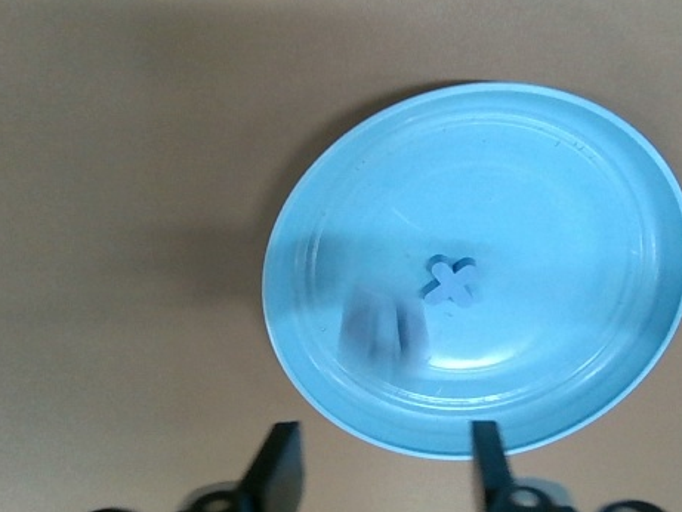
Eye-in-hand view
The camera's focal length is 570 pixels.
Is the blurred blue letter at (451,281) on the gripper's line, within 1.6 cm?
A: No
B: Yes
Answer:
A
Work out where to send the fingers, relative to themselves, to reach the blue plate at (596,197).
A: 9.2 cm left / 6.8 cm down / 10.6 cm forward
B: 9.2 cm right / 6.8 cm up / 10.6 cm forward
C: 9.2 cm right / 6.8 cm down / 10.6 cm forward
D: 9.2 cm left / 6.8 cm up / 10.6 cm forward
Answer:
B
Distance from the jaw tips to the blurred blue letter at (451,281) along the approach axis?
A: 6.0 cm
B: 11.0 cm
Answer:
B
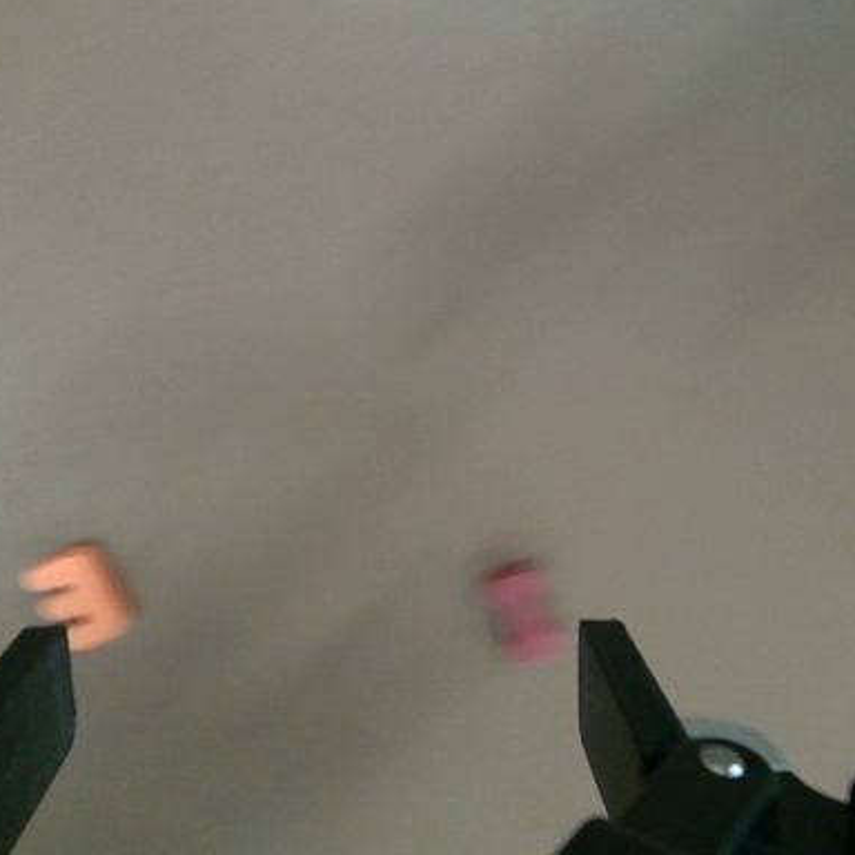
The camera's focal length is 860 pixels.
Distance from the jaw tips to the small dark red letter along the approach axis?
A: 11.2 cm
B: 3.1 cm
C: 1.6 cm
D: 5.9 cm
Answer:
A
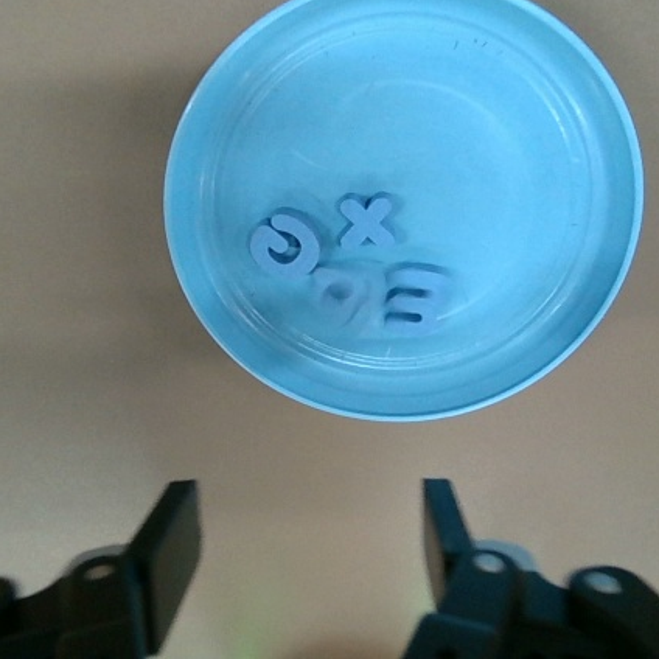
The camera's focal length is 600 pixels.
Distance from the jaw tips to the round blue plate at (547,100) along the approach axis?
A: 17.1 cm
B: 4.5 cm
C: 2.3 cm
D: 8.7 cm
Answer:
D
